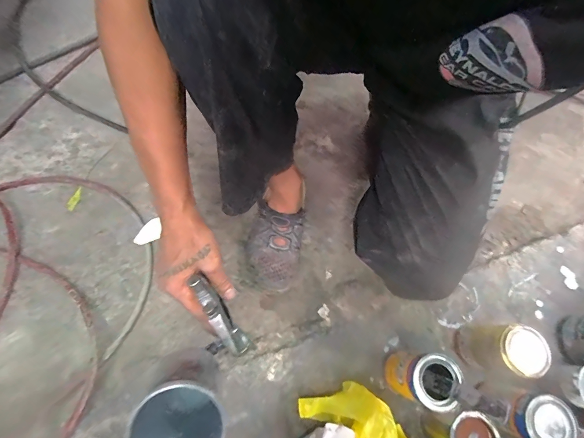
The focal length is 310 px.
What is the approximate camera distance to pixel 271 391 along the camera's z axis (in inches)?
21.23

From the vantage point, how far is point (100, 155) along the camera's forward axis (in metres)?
0.735

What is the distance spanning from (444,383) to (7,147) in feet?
3.314

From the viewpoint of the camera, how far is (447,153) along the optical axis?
46.4cm

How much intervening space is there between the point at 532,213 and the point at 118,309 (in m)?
0.946

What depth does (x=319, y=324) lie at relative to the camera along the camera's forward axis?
0.592 m

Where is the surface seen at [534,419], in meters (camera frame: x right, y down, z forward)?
(0.346, 0.285, 0.443)

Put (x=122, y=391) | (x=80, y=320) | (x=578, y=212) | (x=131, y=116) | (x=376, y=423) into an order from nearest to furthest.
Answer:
(x=131, y=116) < (x=376, y=423) < (x=122, y=391) < (x=80, y=320) < (x=578, y=212)

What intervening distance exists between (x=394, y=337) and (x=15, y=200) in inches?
32.78

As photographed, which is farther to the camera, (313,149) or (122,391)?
(313,149)

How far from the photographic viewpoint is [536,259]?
0.646 metres

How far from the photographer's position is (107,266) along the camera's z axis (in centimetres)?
64.5

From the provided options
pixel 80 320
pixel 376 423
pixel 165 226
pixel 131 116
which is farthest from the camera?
pixel 80 320

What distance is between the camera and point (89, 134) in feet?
2.481

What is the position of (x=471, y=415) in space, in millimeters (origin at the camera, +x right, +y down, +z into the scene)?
(263, 288, 455)

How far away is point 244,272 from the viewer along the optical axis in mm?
635

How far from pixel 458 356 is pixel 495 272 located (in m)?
0.190

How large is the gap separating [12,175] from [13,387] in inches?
17.59

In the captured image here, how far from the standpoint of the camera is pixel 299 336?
22.76 inches

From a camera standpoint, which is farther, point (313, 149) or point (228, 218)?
point (313, 149)

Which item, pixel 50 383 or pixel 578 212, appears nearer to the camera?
pixel 50 383

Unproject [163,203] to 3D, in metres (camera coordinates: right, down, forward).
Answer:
(-0.151, -0.018, 0.365)

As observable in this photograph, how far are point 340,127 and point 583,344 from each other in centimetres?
63.8
